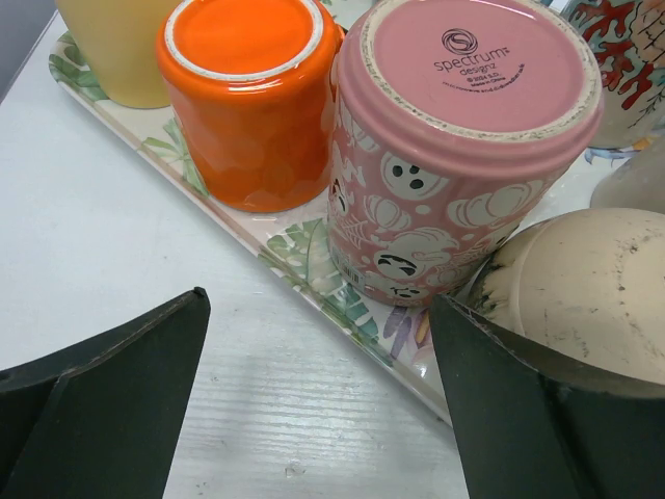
1. Which gripper side, left or right, should face away from the upside-down pink mug for a sideways push, as the camera sees it?
[A] right
[B] left
[B] left
2. If the upside-down pink mug must end up exactly halfway across the photo, which way does it travel, right or left?
[A] right
[B] left
[B] left
